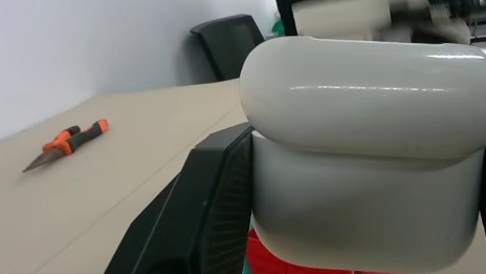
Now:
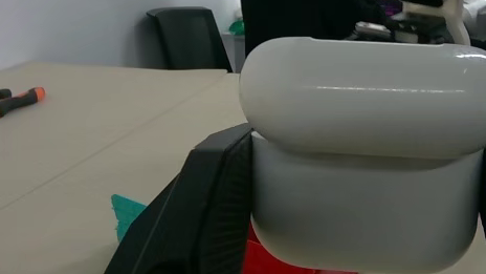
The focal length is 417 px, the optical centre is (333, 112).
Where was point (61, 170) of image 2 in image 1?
[123, 195]
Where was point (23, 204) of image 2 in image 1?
[92, 231]
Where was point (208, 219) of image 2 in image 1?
on the gripper
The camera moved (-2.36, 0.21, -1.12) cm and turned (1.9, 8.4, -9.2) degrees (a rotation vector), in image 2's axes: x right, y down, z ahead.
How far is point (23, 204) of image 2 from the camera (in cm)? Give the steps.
In image 1: (92, 231)
Lens distortion: too large to triangulate
Estimated depth ~ 32.6 cm
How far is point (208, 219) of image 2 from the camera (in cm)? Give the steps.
In image 1: it moves with the camera, so can't triangulate
Estimated depth ~ 6.4 cm
